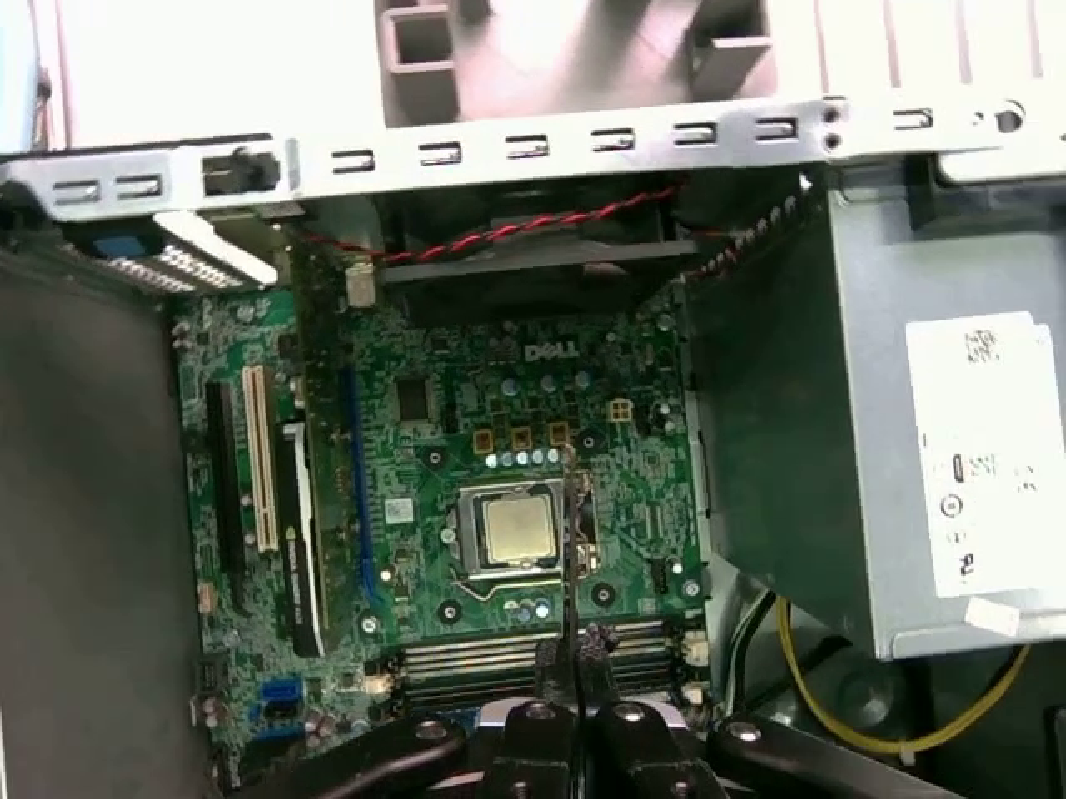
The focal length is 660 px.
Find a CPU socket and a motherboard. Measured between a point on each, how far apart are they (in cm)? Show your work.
CPU socket: pixel (508, 520), depth ≈ 31.5 cm
Motherboard: pixel (397, 475), depth ≈ 32.0 cm
Gap in the image plane ≈ 5.8 cm
Depth gap = 32.0 − 31.5 = 0.5 cm
Distance = √(gap in the image plane² + depth gap²) = √(5.8² + 0.5²) = 5.8 cm
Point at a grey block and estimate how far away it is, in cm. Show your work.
Pixel: (420, 65)
Edges: (384, 69), (454, 62)
Apparent span = √((454 − 384)² + (69 − 62)²) = 70 px
Actual span ≈ 3.2 cm
Distance from the camera = focal length × actual span ÷ apparent span = 660 × 3.2 ÷ 70 = 30.2 cm
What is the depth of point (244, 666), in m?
0.312
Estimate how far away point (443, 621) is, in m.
0.318
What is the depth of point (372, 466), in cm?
31.9
